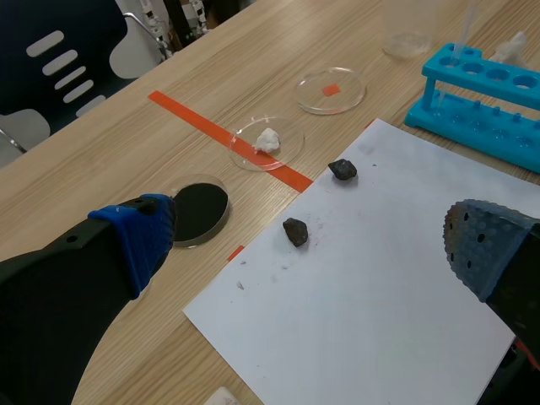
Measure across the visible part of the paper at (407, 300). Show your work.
Physical size ≈ 21.4 cm
Edges: (302, 193), (487, 382)
Apparent size = √((487 − 302)² + (382 − 193)²) = 264 px
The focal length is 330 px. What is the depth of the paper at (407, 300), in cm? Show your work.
Distance from the camera = focal length × physical size / apparent size = 330 × 21.4 / 264 = 26.7 cm
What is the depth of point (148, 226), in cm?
9.6
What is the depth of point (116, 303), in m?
0.089
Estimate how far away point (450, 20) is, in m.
0.480
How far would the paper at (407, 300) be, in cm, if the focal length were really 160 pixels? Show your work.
Distance from the camera = focal length × physical size / apparent size = 160 × 21.4 / 264 = 13.0 cm
